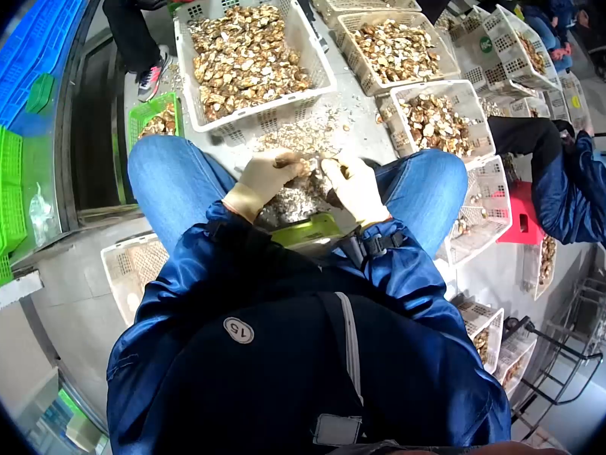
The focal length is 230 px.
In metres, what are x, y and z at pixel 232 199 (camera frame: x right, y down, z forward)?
(-0.104, -0.040, 0.330)

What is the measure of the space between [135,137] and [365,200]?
806mm

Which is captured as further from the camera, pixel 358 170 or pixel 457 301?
pixel 457 301

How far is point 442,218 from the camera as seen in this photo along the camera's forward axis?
0.367 m

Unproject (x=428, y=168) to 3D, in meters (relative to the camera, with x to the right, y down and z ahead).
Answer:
(0.231, -0.107, 0.375)

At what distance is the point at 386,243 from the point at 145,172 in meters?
0.411

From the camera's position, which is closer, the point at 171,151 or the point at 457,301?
the point at 171,151

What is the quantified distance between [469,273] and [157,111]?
1569mm

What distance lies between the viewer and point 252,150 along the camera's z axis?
0.769 meters

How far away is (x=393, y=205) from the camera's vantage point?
0.420 meters

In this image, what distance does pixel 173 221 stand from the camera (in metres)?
0.340

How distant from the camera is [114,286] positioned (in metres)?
0.645

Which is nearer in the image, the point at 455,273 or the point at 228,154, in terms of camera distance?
the point at 228,154

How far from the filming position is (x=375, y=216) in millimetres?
369

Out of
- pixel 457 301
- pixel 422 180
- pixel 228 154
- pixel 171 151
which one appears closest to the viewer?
pixel 171 151

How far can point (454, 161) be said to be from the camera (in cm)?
35.2

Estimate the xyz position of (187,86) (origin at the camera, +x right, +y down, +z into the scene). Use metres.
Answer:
(-0.278, -0.332, 0.431)

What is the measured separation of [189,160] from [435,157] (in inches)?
17.64

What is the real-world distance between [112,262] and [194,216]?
2.145 feet

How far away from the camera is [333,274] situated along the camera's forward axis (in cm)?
37.8

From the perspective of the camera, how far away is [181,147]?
358mm

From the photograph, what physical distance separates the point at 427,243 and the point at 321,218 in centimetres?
41.4

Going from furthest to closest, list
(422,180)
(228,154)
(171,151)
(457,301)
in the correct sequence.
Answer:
1. (457,301)
2. (228,154)
3. (422,180)
4. (171,151)
